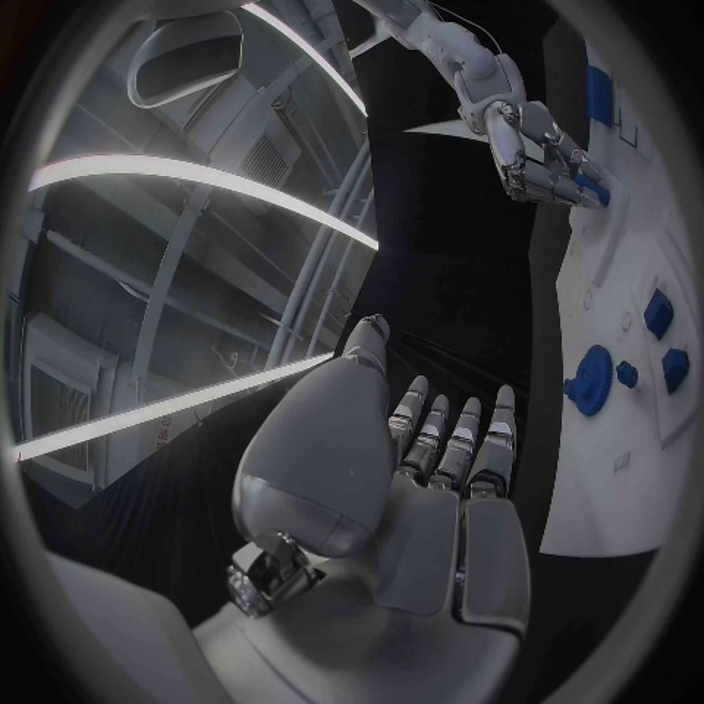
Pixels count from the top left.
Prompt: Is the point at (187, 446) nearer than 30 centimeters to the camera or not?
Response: No.

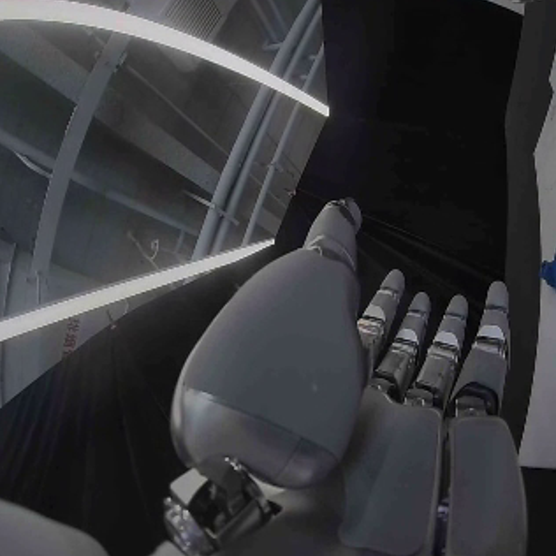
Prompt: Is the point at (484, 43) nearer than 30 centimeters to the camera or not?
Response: No.

